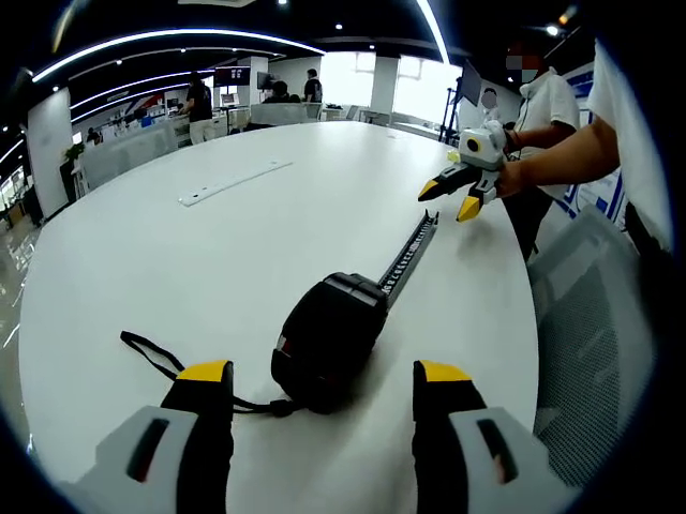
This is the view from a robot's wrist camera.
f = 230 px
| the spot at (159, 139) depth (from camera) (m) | 0.627 |
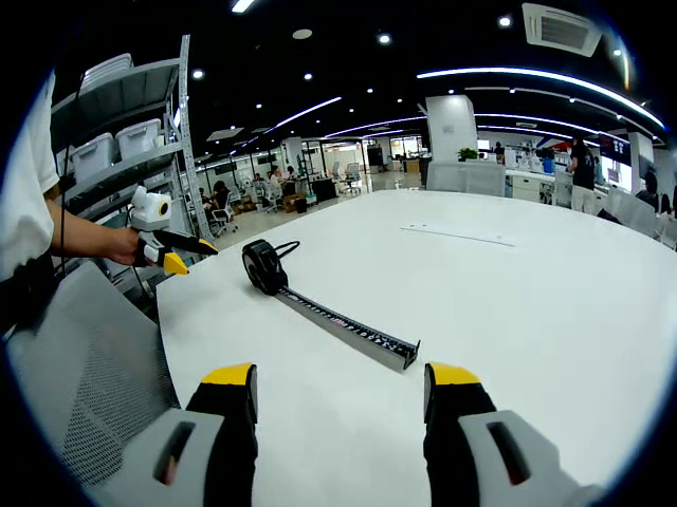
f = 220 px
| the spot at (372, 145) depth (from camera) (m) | 5.192 |
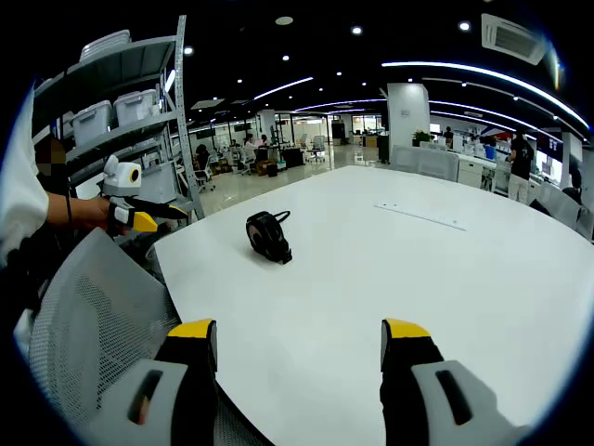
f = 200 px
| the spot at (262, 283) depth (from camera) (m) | 0.322 |
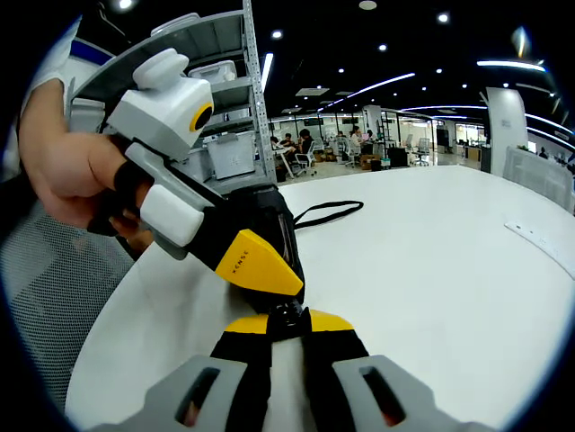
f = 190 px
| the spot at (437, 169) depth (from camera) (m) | 0.531 |
